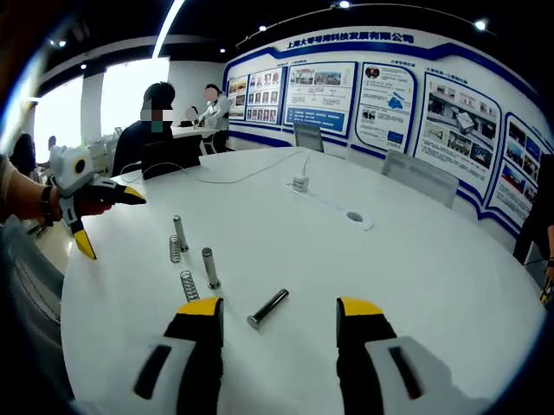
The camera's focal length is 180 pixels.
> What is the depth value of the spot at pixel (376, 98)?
That's 59.9 in.
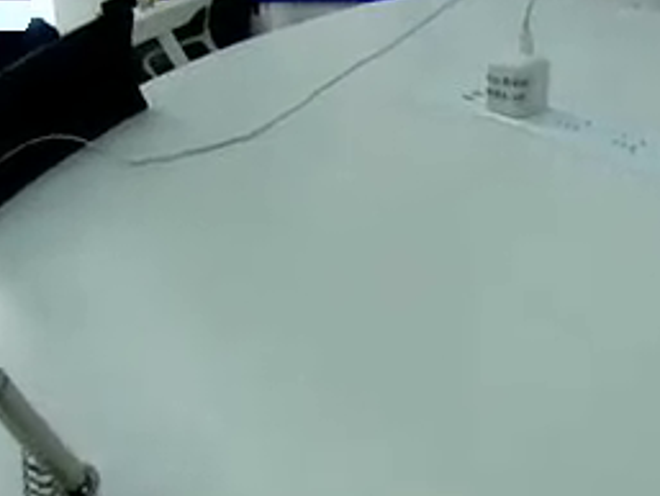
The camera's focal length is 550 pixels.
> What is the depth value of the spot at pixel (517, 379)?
That's 6.5 in.
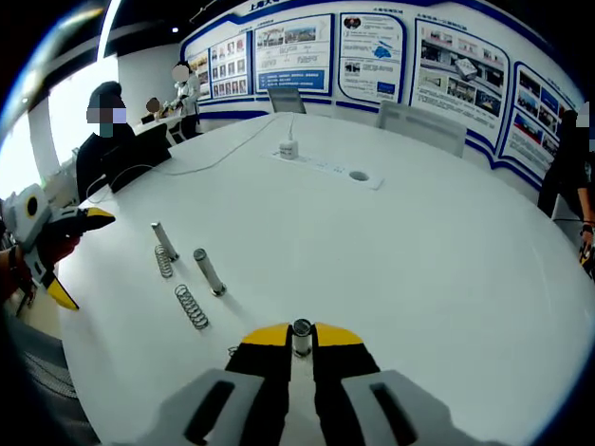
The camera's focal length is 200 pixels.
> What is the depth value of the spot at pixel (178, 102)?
That's 66.5 in.
